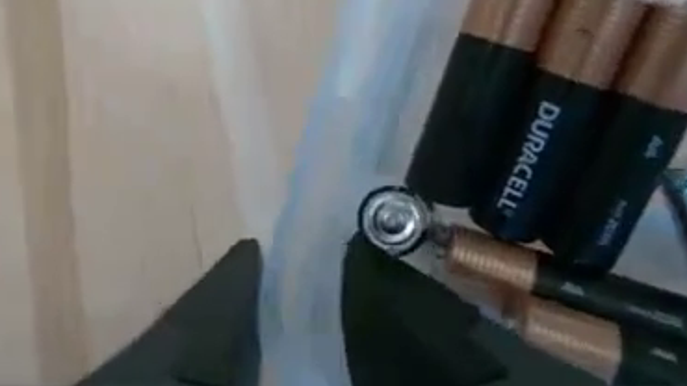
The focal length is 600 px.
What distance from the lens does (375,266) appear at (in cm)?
9.2

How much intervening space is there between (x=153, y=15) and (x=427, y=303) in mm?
90

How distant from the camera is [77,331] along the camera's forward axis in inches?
4.27

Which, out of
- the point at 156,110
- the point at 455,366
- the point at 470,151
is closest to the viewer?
the point at 455,366

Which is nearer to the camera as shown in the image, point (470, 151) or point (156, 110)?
point (470, 151)

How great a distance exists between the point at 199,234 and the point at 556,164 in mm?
66

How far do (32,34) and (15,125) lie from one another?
2.1 cm

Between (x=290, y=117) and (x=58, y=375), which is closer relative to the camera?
(x=58, y=375)

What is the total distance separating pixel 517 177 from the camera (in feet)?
0.328

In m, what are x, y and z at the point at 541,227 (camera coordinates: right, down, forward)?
(0.031, 0.005, 0.102)

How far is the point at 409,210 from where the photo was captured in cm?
10.1

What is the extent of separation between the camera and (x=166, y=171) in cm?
12.1

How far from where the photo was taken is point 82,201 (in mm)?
114

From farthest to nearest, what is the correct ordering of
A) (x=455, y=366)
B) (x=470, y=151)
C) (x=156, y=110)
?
(x=156, y=110)
(x=470, y=151)
(x=455, y=366)

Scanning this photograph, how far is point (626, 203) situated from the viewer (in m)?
0.099

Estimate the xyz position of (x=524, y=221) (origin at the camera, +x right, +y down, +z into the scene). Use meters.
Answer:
(0.028, 0.004, 0.100)

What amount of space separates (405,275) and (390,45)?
68 millimetres

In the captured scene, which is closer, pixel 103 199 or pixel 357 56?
pixel 103 199

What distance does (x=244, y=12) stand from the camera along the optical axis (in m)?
0.135

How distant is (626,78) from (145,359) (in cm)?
8.1

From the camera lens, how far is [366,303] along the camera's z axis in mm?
92

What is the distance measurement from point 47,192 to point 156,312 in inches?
1.28

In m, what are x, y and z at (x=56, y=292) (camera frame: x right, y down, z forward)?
(-0.055, 0.019, 0.109)
